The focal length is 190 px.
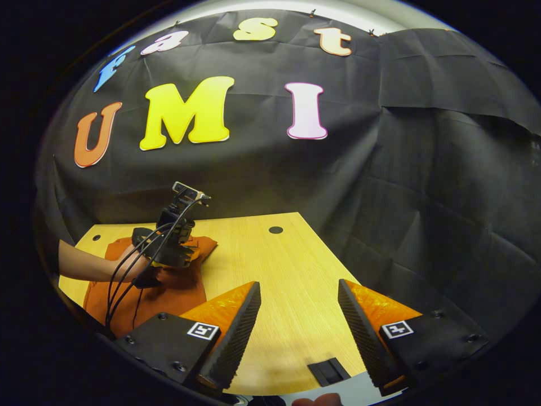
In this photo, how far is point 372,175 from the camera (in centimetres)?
78.6

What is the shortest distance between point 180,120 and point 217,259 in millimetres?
555

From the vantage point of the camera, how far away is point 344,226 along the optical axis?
2.986 feet

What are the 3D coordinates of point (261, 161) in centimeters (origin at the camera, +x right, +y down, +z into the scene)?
(-3.9, -18.1, 68.2)

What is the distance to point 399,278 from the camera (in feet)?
2.06

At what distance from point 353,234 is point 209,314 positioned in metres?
0.96

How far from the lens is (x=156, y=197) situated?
0.63 metres

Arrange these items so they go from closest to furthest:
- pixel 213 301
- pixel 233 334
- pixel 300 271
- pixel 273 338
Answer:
pixel 233 334, pixel 213 301, pixel 273 338, pixel 300 271

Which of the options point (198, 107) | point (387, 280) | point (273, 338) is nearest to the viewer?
point (273, 338)

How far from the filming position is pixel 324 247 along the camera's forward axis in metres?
0.54

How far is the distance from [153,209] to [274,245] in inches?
21.26

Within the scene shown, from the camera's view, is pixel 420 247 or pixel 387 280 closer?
pixel 420 247

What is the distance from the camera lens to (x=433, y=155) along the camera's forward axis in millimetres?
493

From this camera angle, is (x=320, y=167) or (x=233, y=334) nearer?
(x=233, y=334)

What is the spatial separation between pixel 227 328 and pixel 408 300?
3.107ft

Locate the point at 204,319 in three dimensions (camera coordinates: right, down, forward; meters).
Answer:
(-0.045, 0.080, 0.085)

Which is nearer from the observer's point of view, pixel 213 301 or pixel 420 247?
pixel 213 301

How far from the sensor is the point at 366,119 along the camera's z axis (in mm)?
707

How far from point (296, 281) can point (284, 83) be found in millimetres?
792

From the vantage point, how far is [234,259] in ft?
1.63

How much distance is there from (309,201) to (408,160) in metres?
0.52

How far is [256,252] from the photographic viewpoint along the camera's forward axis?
1.733 ft

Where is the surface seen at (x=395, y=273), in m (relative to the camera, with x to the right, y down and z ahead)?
(0.587, 0.389, 0.655)
